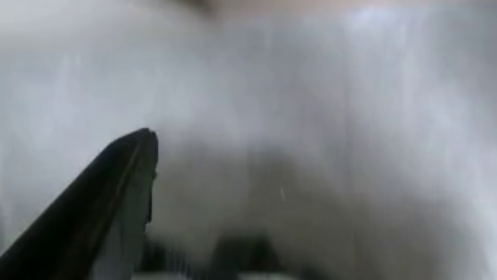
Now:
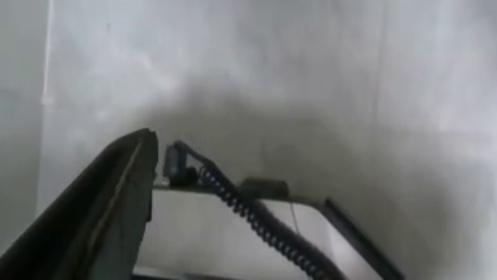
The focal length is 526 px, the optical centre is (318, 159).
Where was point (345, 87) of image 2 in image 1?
[315, 166]
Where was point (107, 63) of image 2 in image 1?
[61, 163]
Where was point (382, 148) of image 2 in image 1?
[362, 226]
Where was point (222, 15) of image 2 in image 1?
[174, 101]
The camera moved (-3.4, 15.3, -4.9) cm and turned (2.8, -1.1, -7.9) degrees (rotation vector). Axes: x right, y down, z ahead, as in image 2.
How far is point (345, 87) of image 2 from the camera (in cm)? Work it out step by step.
In image 1: (315, 166)
Lens distortion: small
Without the rotation = (315, 166) rotated by (-2.8, 1.1, 7.9) degrees = (322, 192)
Parallax in y = 192 − 87 = 105 px
Pixels from centre = 192 − 159 = 33 px
Depth = (focal length × move down − pixels from centre × move ahead) / parallax = (526 × 15.3 − 33 × (-4.9)) / 105 = (8047.8 − (-161.7)) / 105 = 8209.5 / 105 = 78.2 cm
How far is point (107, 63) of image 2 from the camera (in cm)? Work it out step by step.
In image 1: (61, 163)
Lens distortion: small
Without the rotation = (61, 163) rotated by (-2.8, 1.1, 7.9) degrees = (73, 154)
Parallax in y = 154 − 63 = 91 px
Pixels from centre = 154 − 159 = -5 px
Depth = (focal length × move down − pixels from centre × move ahead) / parallax = (526 × 15.3 − (-5) × (-4.9)) / 91 = (8047.8 − 24.5) / 91 = 8023.3 / 91 = 88.2 cm
